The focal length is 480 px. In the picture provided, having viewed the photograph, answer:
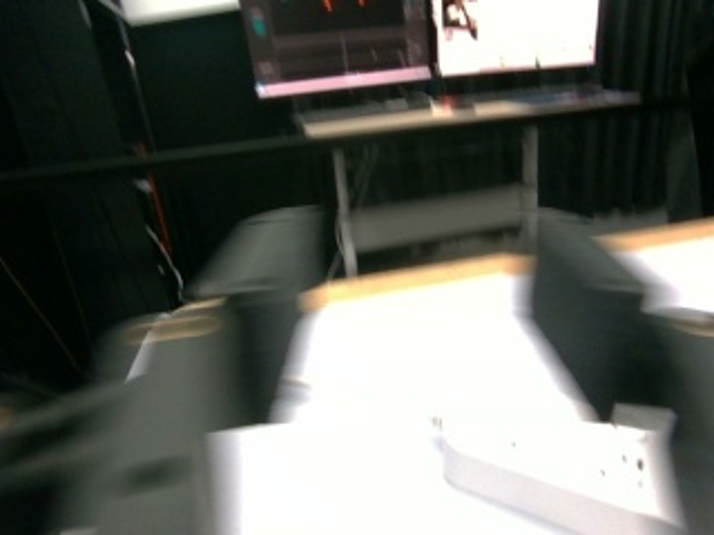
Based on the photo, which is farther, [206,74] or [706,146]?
[206,74]

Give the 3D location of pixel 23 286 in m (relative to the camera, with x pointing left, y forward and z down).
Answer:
(0.832, 1.239, 0.048)

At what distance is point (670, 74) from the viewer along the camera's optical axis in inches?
87.56

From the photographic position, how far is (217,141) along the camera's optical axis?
2070mm

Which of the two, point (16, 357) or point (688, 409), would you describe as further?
point (16, 357)

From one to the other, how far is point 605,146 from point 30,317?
8.084 feet

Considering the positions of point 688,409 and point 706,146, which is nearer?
point 688,409

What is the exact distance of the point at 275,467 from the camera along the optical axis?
0.284m

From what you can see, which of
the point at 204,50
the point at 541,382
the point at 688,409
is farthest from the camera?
the point at 204,50

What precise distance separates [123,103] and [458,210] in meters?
1.407

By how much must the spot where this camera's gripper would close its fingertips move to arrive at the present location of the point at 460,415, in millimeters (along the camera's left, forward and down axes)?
(-41, 151, 75)

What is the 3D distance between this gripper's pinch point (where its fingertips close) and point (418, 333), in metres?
0.305

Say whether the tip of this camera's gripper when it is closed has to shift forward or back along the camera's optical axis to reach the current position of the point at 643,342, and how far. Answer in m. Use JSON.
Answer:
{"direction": "back", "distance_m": 0.039}

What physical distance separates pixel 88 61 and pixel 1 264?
0.577 meters

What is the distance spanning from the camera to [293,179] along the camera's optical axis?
212.0 centimetres

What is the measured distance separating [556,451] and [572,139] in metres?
2.431

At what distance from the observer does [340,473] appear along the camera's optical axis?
0.273 m

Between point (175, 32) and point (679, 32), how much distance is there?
222.8 cm

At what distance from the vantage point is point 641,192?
97.08 inches

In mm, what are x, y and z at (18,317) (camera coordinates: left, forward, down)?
(836, 1230, 125)

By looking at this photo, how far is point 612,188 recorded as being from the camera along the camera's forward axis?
244.1 cm

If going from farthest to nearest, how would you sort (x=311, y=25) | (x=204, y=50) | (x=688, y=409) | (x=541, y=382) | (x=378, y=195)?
(x=378, y=195), (x=204, y=50), (x=311, y=25), (x=541, y=382), (x=688, y=409)

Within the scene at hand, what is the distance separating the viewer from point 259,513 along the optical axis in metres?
0.253

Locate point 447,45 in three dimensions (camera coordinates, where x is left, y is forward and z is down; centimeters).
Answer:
(-32.9, 172.8, -80.4)

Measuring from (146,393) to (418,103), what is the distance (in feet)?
6.013

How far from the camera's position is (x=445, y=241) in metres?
2.049

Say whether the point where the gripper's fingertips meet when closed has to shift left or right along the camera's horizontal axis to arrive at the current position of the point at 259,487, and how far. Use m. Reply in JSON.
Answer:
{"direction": "left", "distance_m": 0.070}
